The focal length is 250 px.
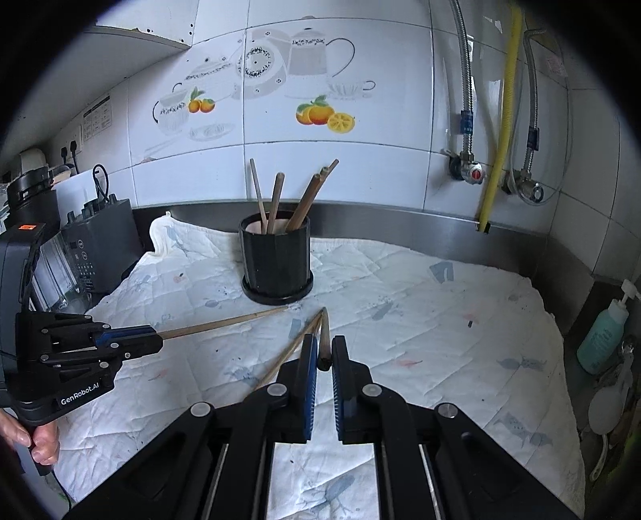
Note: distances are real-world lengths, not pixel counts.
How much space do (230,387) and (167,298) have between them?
21.9 centimetres

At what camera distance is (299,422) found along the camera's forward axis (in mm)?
65

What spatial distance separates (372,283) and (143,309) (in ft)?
1.276

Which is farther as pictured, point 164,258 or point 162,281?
point 164,258

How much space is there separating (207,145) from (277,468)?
0.518 meters

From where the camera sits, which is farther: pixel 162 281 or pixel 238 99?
pixel 162 281

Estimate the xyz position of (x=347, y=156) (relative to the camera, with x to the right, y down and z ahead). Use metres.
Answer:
(0.044, -0.205, 0.384)

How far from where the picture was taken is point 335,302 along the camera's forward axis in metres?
0.362

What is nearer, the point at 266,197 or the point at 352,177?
the point at 352,177

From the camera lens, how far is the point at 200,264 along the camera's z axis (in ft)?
1.470

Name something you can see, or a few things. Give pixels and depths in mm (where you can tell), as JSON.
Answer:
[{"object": "dark appliance", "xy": [100, 240]}, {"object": "yellow hose", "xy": [505, 125], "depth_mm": 265}, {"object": "holder", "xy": [277, 256], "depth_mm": 320}, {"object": "green soap bottle", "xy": [601, 332]}]

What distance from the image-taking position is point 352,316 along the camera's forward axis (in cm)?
33.6

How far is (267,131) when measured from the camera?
37.6cm

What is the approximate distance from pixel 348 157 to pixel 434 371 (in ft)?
1.158

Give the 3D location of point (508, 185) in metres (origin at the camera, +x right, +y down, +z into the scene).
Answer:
(0.348, -0.171, 0.337)

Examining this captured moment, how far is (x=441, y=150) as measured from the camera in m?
0.349

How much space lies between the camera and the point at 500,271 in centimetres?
38.6

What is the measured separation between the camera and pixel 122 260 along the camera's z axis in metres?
0.390
